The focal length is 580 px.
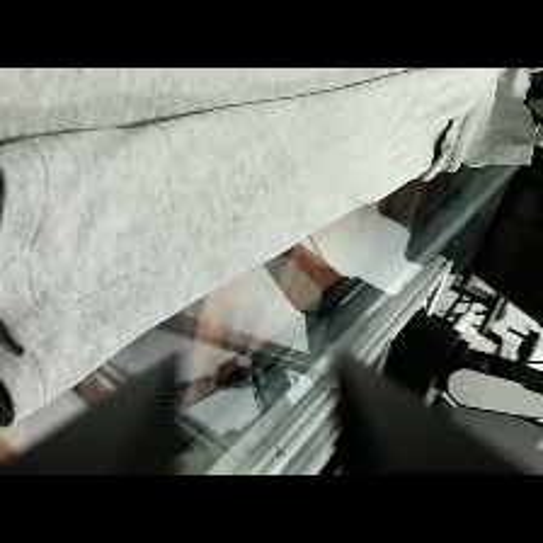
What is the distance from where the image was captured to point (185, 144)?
257mm

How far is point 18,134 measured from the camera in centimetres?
19.1

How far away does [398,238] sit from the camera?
27.82 inches

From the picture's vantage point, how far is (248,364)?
1.661 feet

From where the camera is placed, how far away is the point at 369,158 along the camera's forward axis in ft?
1.444

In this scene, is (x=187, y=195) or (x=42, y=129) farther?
(x=187, y=195)

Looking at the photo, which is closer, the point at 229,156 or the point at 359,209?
the point at 229,156

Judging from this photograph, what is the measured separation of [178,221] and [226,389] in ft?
0.792

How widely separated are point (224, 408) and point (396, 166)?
25.4cm

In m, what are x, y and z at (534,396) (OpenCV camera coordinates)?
(0.379, 0.156, 0.784)

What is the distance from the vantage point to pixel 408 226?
714mm

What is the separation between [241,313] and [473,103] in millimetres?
344

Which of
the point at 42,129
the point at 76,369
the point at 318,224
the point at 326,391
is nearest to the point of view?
the point at 42,129

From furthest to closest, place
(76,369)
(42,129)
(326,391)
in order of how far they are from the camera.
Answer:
(326,391), (76,369), (42,129)

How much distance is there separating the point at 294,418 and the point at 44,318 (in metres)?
0.457

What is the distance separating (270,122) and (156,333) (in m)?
0.147

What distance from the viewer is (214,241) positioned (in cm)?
31.6

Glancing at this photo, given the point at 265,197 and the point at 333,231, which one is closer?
the point at 265,197

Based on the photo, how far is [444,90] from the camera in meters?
0.504

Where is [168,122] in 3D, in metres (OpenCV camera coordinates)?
(-0.035, -0.066, 0.243)

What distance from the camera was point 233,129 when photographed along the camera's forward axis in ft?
0.922

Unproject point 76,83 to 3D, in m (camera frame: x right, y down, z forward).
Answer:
(-0.060, -0.067, 0.199)
